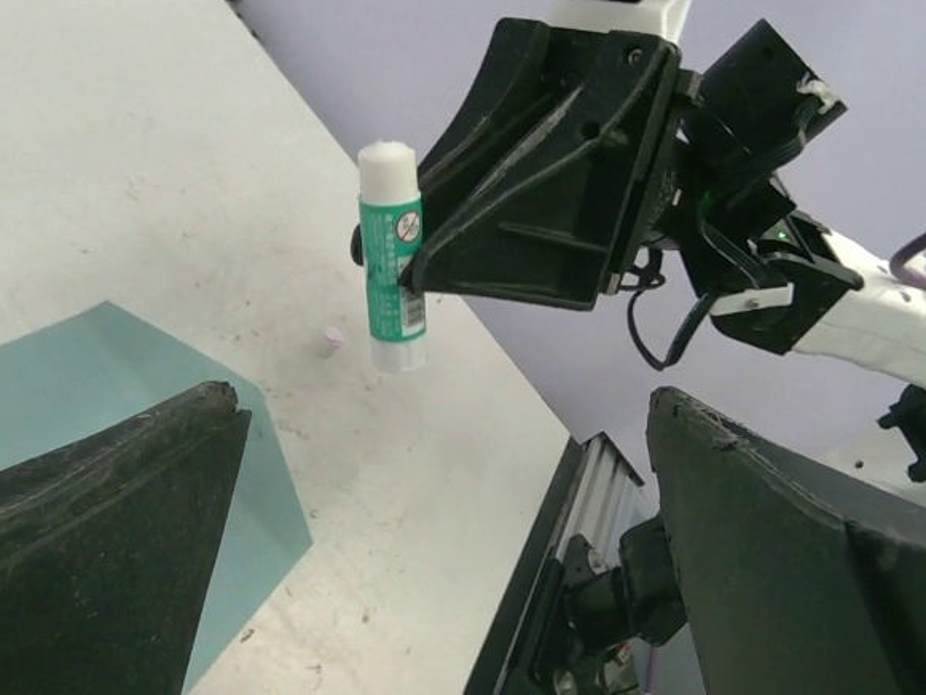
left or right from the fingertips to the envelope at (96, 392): Left.
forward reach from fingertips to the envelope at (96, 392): 15.3 cm.
